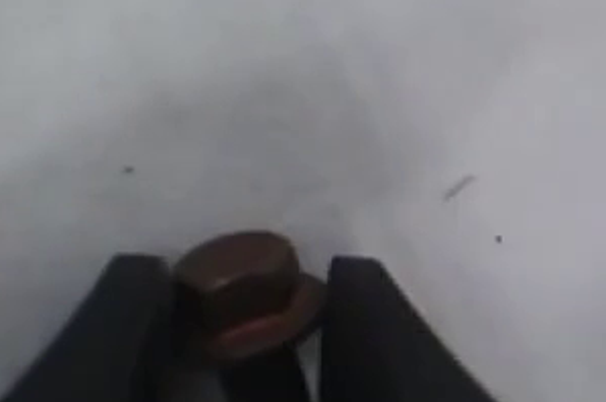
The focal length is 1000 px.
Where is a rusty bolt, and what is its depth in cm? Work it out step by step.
Pixel: (249, 303)
Opposite edges: (180, 316), (307, 274)
Size in the image = √((307 - 180)² + (316 - 274)²) = 134 px
Real size ≈ 1.6 cm
Depth = focal length × real size / size in the image = 1000 × 1.6 / 134 = 11.9 cm
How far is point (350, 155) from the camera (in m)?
0.13
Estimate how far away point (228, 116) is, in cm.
12.6
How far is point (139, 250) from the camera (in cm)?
12.2
